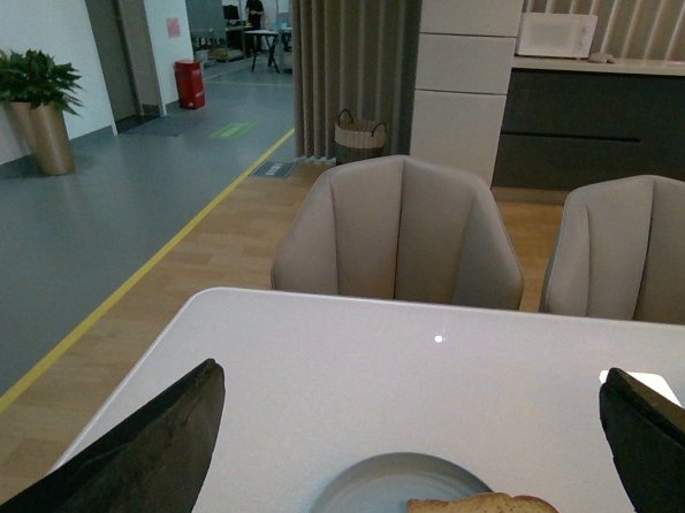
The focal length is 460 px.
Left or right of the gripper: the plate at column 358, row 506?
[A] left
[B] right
[A]

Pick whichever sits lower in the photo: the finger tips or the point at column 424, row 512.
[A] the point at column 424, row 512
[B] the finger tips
[A]

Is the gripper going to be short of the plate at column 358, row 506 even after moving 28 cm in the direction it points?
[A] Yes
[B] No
[B]

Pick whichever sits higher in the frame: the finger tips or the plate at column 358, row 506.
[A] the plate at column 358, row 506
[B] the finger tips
[B]

